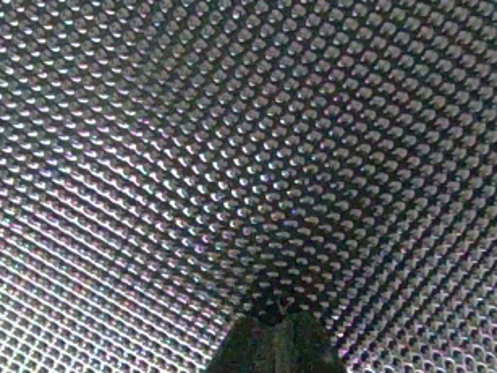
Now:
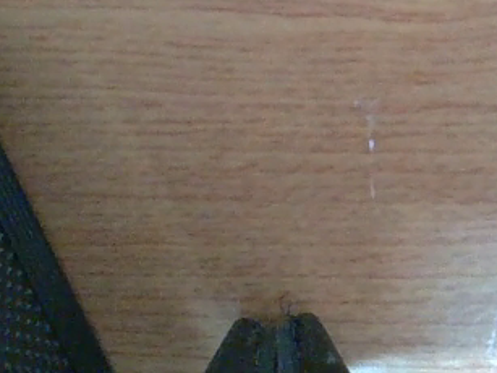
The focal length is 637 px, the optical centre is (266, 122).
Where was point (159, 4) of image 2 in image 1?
out of view
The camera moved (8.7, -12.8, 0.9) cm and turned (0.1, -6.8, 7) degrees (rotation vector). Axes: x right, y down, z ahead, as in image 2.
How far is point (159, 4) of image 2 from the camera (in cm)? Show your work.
Same point in image 1: out of view, so can't triangulate
Depth: about 8.4 cm
